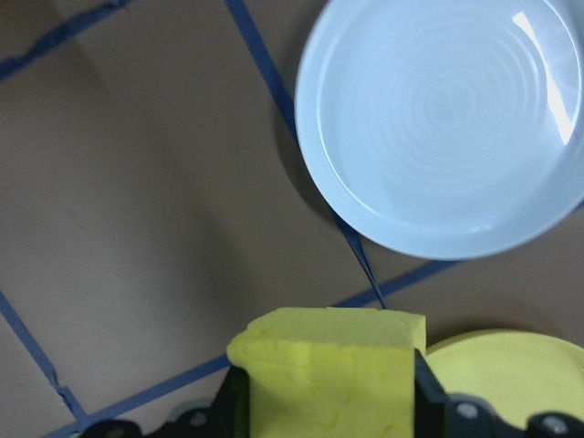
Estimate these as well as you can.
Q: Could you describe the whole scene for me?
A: The view looks down on a brownish surface crossed by blue lines, with a pale blue plate at the upper right. A yellow block sits between dark gripper parts at the bottom, and part of a yellow plate shows at the lower right.
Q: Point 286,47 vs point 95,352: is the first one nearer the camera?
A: Yes.
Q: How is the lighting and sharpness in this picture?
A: The lighting is rather dim and the image looks a little soft.
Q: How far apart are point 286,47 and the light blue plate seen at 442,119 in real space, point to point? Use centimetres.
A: Approximately 10.1 centimetres.
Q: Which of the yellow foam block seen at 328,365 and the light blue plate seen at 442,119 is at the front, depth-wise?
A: The yellow foam block.
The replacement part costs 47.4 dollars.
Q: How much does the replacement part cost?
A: 47.4 dollars
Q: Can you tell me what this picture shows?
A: A black gripper is at the bottom edge with a yellow block, above a brownish surface with blue lines, a pale blue plate and part of a yellow plate.
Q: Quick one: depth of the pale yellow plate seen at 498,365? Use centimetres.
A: Approximately 28.8 centimetres.
